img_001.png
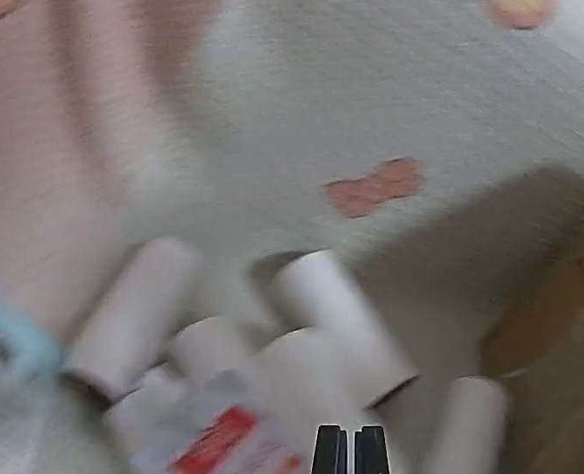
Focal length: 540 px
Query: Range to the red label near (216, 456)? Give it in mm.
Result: 221 millimetres
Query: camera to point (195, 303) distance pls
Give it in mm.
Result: 317 millimetres
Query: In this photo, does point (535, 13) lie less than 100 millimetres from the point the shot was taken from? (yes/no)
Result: No
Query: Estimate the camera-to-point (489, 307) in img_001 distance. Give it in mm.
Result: 387 millimetres
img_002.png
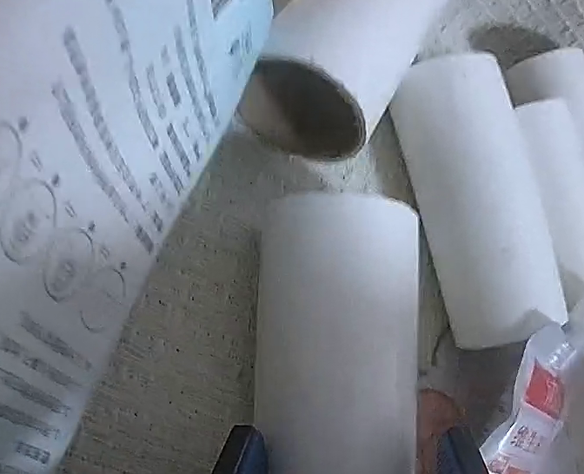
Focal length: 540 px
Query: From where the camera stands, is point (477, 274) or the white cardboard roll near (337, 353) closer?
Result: The white cardboard roll near (337, 353)
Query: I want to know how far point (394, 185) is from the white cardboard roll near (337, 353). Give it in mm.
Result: 89 millimetres
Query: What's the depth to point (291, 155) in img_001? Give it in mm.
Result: 321 millimetres
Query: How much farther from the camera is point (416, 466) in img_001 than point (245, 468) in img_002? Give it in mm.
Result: 197 millimetres
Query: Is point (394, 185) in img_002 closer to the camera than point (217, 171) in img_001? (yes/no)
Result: Yes
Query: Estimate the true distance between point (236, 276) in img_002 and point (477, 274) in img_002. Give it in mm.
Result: 78 millimetres
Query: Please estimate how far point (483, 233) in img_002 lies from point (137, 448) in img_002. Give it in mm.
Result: 123 millimetres
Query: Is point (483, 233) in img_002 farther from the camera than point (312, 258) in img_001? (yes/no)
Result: No
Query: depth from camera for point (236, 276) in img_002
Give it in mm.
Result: 153 millimetres
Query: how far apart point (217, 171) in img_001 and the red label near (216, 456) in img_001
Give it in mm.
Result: 177 millimetres
